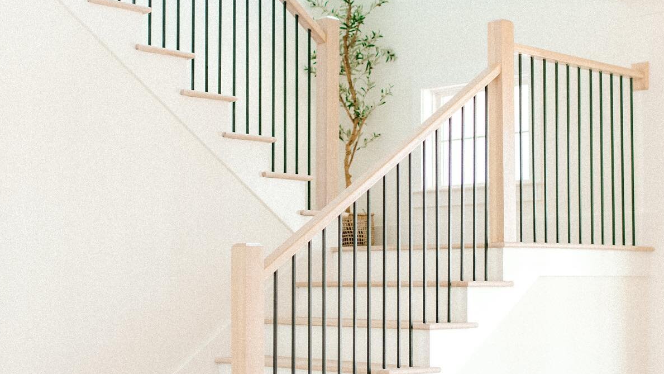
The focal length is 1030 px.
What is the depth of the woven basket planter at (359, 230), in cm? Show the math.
Edges: (357, 213), (357, 246)
Actual size ≈ 21.9 cm
Size in pixels = 246 - 213 = 33 px
Depth = focal length × actual size / size in pixels = 1030 × 21.9 / 33 = 683.5 cm
